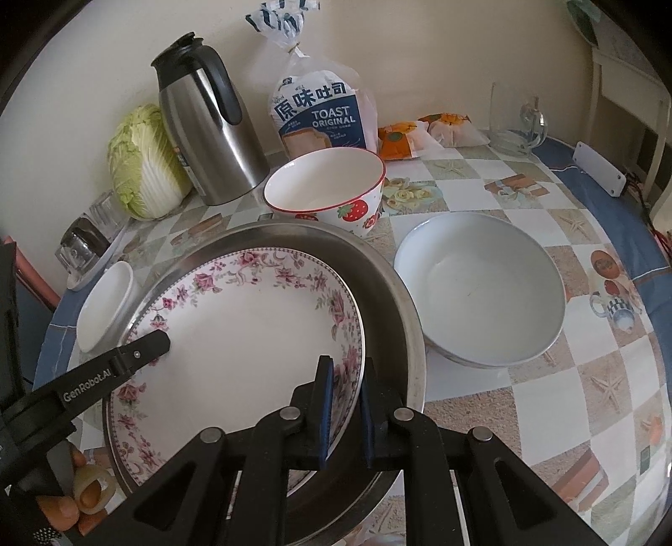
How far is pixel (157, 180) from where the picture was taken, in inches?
12.1 inches
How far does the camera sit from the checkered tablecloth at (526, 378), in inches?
5.6 inches
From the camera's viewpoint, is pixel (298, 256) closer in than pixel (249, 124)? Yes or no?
yes
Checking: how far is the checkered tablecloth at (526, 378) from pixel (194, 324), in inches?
10.1 inches
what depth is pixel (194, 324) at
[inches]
7.2 inches
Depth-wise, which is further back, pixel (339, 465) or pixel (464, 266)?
pixel (464, 266)
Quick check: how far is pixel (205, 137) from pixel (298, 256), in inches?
10.5 inches
